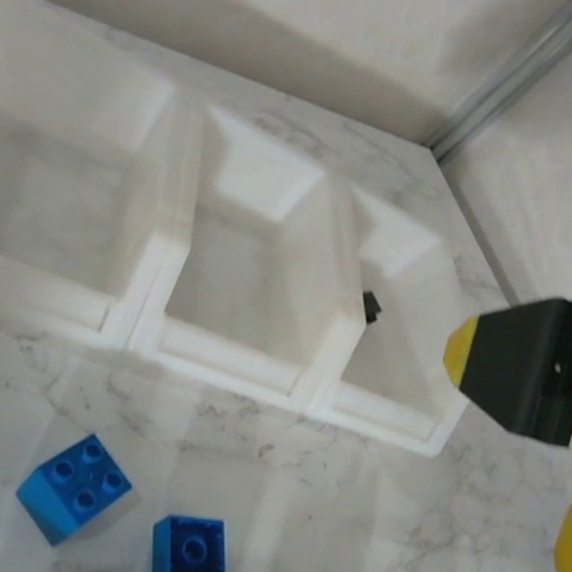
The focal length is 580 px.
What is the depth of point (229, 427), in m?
0.36
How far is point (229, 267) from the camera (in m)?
0.43
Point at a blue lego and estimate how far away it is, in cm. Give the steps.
Position in the image: (75, 484)
Edges: (32, 517), (112, 459)
Size in the image = sqrt((112 - 32)^2 + (517 - 459)^2) = 99 px
True size: about 4.5 cm
Depth = focal length * true size / size in the image = 580 * 4.5 / 99 = 26.4 cm
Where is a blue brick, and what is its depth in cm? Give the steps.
Position in the image: (188, 546)
Edges: (153, 552), (225, 552)
Size in the image = 225 - 153 = 72 px
True size: about 3.6 cm
Depth = focal length * true size / size in the image = 580 * 3.6 / 72 = 29.0 cm
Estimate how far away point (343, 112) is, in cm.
70.1
